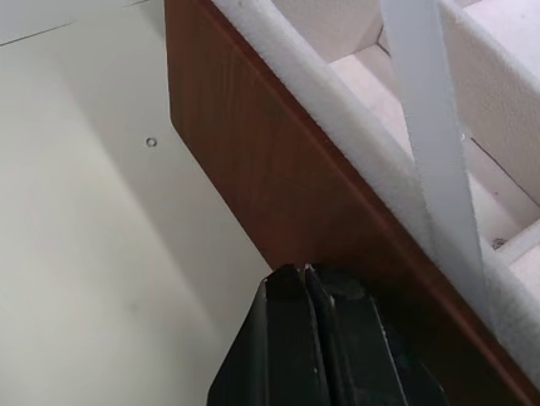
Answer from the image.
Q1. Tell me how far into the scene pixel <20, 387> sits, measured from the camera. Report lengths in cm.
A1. 10.6 cm.

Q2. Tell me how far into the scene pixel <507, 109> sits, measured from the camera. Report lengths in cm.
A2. 13.5 cm.

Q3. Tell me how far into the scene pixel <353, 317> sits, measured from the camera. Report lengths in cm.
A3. 7.2 cm.

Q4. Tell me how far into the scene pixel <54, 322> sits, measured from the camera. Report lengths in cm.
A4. 11.5 cm.

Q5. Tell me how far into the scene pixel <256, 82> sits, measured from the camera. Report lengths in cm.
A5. 9.2 cm.

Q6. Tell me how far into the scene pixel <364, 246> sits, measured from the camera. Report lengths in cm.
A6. 8.0 cm.

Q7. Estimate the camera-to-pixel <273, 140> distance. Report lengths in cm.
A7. 9.6 cm.

